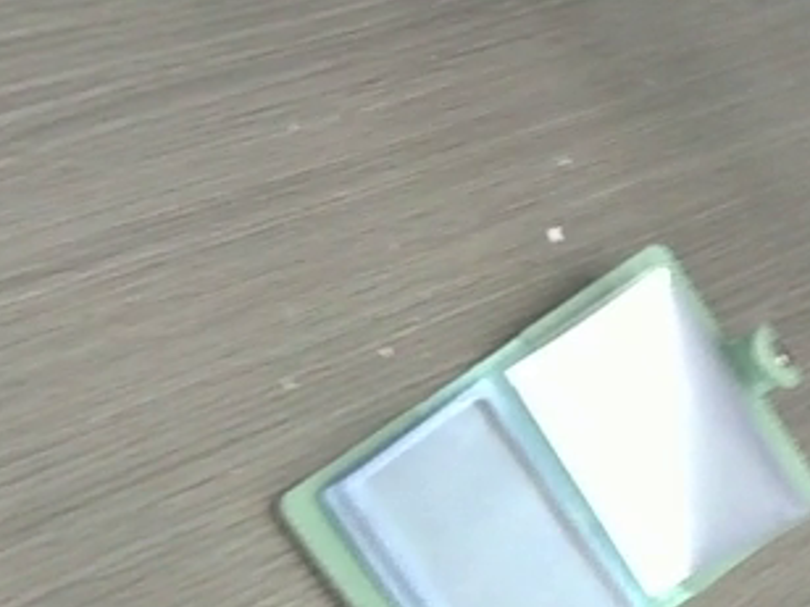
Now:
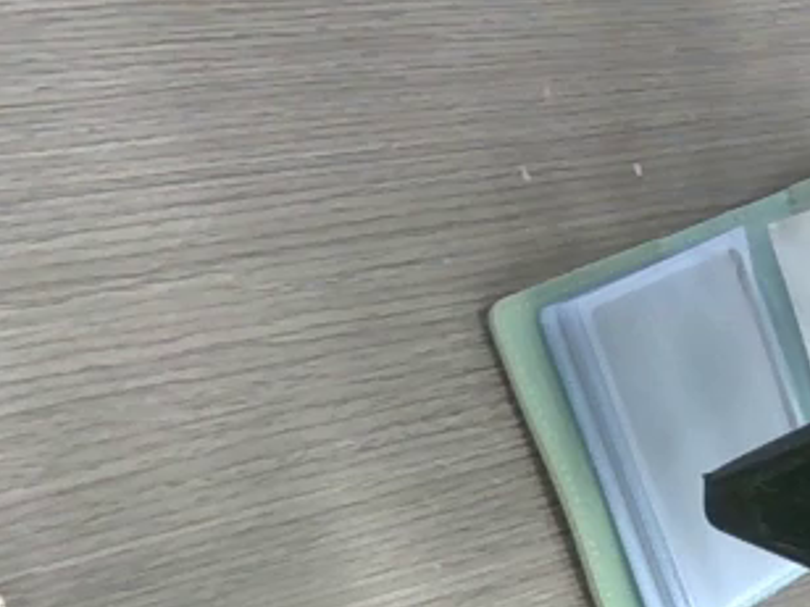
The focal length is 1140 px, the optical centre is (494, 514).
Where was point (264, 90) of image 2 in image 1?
[48, 377]
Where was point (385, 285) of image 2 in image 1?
[185, 505]
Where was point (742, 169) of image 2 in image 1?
[481, 326]
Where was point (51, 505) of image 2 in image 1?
out of view
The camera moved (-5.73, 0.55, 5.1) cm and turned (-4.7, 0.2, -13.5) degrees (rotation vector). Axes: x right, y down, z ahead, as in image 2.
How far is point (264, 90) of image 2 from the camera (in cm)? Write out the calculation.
Same point in image 1: (48, 377)
Lens distortion: small
Without the rotation = (48, 377) rotated by (4.7, -0.2, 13.5) degrees = (92, 178)
Parallax in x = 92 − 264 = -172 px
Pixels from centre = 92 − 494 = -402 px
Depth = (focal length × move right − pixels from centre × move ahead) / parallax = (1140 × (-5.73) − (-402) × 5.1) / (-172) = (-6532.2 − (-2050.2)) / (-172) = -4482 / (-172) = 26.1 cm
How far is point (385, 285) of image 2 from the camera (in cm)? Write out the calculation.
Same point in image 1: (185, 505)
Lens distortion: small
Without the rotation = (185, 505) rotated by (4.7, -0.2, 13.5) degrees = (200, 339)
Parallax in x = 200 − 385 = -185 px
Pixels from centre = 200 − 494 = -294 px
Depth = (focal length × move right − pixels from centre × move ahead) / parallax = (1140 × (-5.73) − (-294) × 5.1) / (-185) = (-6532.2 − (-1499.4)) / (-185) = -5032.8 / (-185) = 27.2 cm
